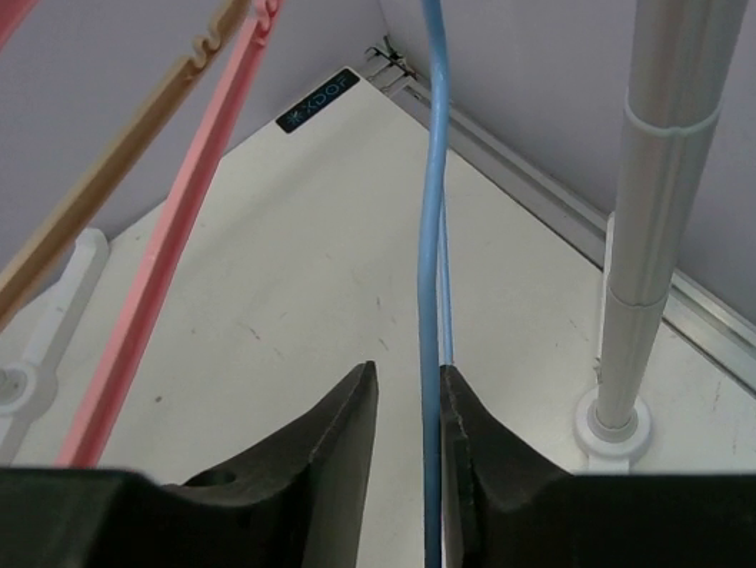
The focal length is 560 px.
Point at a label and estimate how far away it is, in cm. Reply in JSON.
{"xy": [325, 95], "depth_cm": 66.9}
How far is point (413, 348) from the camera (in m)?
0.508
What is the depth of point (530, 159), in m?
0.603
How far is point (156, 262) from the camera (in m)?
0.232
